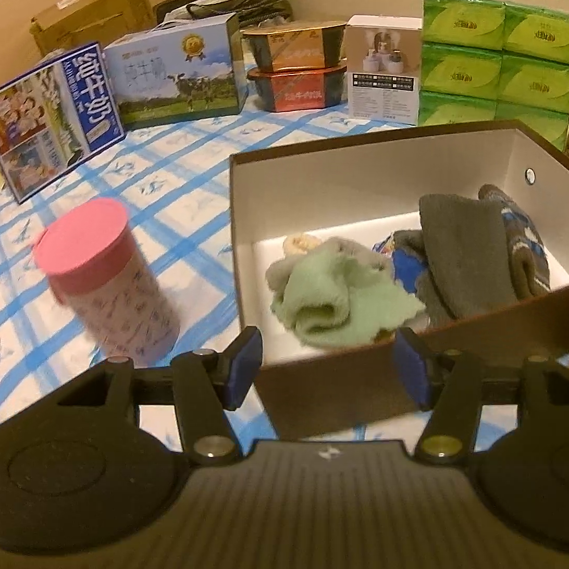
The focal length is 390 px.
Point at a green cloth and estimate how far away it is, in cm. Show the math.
Position in the image: (334, 301)
Endpoints: (295, 265), (377, 335)
Span in the image = sqrt((377 - 295)**2 + (335 - 265)**2) = 108 px
Physical span ~ 8.8 cm
Depth = focal length * physical span / span in the image = 390 * 8.8 / 108 = 31.8 cm
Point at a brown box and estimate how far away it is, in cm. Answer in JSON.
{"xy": [114, 8], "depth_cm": 101.0}
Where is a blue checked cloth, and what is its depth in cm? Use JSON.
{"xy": [170, 174], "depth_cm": 58.9}
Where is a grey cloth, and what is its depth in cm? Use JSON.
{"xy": [276, 275], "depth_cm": 34.1}
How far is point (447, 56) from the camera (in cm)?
55.2
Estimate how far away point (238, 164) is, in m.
0.380
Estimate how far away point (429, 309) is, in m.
0.353
